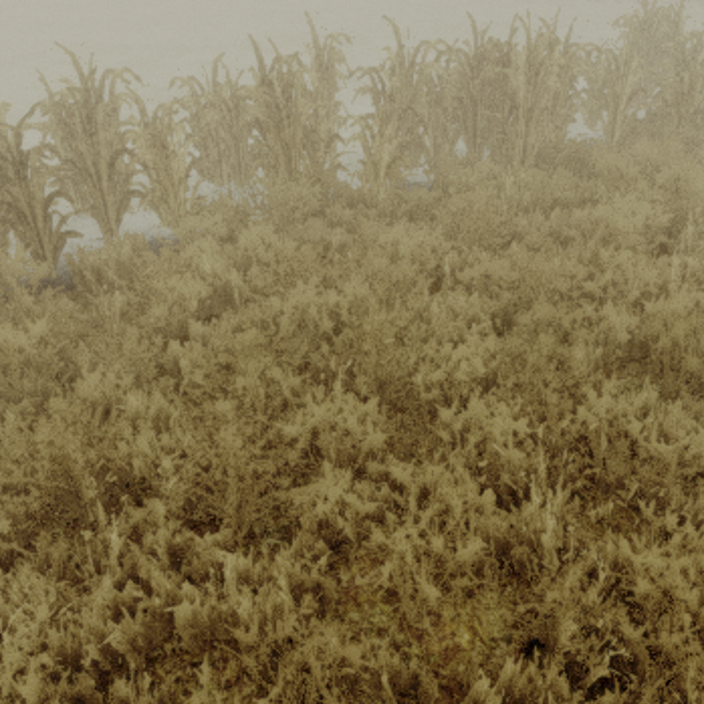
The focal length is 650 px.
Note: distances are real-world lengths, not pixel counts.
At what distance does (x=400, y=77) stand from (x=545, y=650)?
667 centimetres

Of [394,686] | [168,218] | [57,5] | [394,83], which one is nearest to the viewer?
[394,686]

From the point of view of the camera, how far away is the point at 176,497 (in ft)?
12.3

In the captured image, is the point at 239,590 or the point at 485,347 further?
the point at 485,347

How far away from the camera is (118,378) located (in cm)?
490

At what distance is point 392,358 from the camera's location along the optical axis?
4.64 meters

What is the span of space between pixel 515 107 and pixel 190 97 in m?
4.01

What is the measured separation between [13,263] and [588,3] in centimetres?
2460

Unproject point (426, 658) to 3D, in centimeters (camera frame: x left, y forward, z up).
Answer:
(-37, 331, -142)

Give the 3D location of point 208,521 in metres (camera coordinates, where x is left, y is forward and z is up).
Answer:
(0.79, 3.90, -0.92)

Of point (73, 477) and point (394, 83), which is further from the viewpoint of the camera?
point (394, 83)

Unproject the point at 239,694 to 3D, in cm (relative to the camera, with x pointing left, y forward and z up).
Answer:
(50, 324, -152)

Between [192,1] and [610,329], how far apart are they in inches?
1023

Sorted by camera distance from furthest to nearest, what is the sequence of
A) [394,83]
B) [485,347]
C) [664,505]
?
1. [394,83]
2. [485,347]
3. [664,505]

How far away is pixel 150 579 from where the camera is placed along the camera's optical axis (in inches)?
133

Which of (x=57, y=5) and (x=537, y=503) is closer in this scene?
(x=537, y=503)

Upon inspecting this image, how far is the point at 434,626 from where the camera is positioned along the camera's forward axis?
3.43m

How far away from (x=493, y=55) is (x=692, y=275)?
3.64m

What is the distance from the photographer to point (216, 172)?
8042 mm

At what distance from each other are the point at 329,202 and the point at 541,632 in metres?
4.87

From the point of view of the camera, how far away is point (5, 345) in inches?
179

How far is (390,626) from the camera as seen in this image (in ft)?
11.3

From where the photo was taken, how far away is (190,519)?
399 cm
